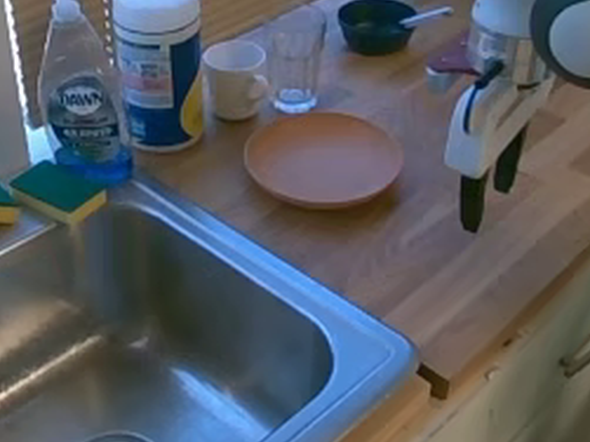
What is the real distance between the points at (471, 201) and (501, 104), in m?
0.122
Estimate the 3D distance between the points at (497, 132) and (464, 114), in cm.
5.8
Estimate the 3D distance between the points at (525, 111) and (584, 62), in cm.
21.3
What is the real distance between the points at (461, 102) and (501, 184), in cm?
20.7
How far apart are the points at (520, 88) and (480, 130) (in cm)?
7.4
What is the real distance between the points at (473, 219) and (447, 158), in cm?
10.9
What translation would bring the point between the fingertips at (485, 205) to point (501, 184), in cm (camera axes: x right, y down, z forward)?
2.5, -2.0, 2.6
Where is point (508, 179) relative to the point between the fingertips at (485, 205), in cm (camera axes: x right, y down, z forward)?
3.0, -2.6, 1.8
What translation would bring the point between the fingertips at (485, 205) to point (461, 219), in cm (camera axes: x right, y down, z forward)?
-3.3, 1.0, -3.5
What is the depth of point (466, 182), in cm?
93.4
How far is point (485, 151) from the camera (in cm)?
87.5
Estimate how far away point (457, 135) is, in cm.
87.0
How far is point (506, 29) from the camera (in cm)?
85.9
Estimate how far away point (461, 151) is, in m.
0.872
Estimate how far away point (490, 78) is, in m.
0.864
